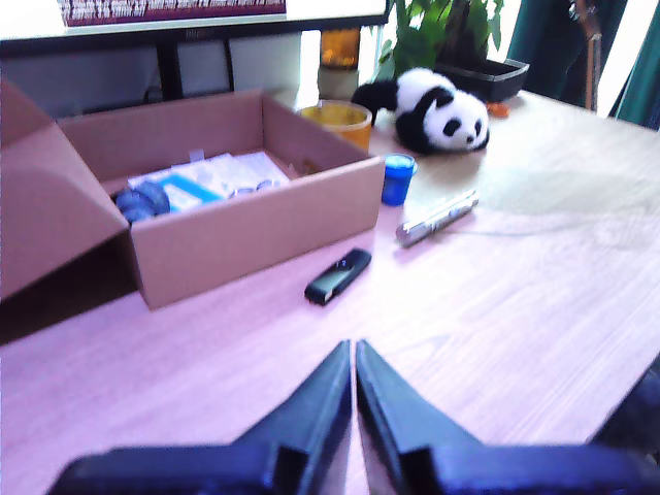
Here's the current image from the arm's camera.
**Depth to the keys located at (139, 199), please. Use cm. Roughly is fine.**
around 36 cm

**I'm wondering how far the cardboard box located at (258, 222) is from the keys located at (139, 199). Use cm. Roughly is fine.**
around 11 cm

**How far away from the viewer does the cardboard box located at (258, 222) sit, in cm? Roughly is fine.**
around 33 cm

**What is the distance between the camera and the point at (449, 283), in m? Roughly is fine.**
around 0.36 m

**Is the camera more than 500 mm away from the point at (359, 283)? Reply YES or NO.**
NO

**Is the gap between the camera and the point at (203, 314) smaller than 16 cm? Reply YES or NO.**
NO

